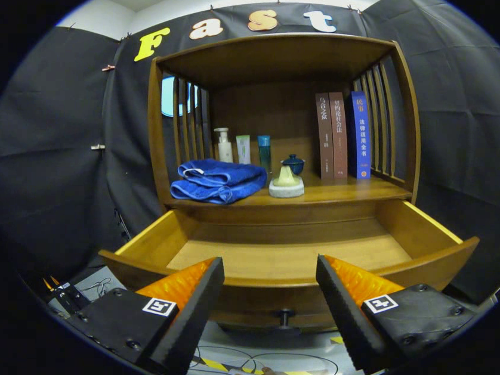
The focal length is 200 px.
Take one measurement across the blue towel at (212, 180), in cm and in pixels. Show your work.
Real span: about 18.5 cm
Edges: (182, 177), (262, 187)
Span in pixels = sqrt((262 - 182)^2 + (187 - 177)^2) = 81 px
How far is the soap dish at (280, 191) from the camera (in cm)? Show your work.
Real span: about 6.8 cm
Edges: (269, 190), (303, 185)
Span in pixels = sqrt((303 - 269)^2 + (190 - 185)^2) = 34 px
Distance = focal length * real span / span in pixels = 200 * 6.8 / 34 = 40.0 cm
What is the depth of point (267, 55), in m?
0.378
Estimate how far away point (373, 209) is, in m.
0.444
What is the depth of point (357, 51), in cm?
32.5
